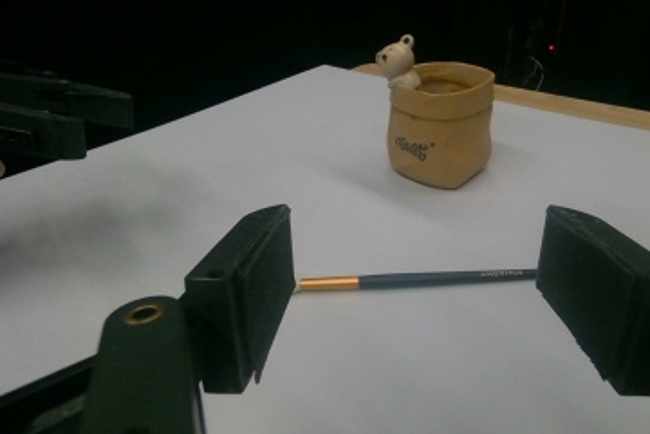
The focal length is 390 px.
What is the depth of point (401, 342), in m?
0.201
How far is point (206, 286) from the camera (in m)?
0.068
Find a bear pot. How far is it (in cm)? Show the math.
Pixel: (441, 123)
Edges: (389, 121), (490, 128)
Span in the image = √((490 - 389)² + (128 - 121)²) = 101 px
Physical span ≈ 7.6 cm
Depth = focal length · physical span / span in the image = 390 · 7.6 / 101 = 29.3 cm
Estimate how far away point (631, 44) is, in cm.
136.8
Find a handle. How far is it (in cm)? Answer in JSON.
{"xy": [443, 275], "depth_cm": 22.8}
